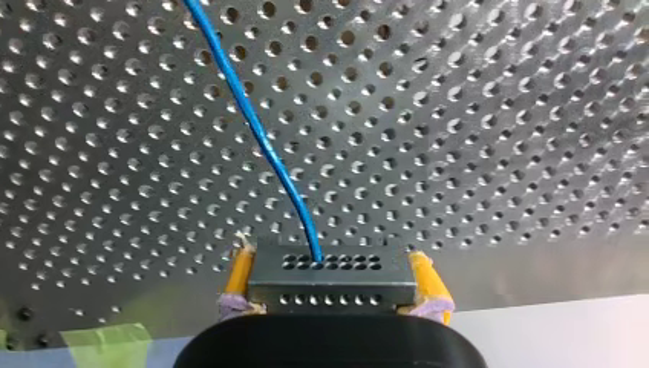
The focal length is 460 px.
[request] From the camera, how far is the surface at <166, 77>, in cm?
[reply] 26.5
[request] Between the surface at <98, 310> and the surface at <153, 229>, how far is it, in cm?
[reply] 9.8
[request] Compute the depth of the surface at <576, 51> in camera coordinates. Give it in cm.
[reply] 25.7
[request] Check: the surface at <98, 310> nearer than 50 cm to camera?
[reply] yes
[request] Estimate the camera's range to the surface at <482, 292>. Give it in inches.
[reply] 13.8
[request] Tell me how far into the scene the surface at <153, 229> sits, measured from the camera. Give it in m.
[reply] 0.321
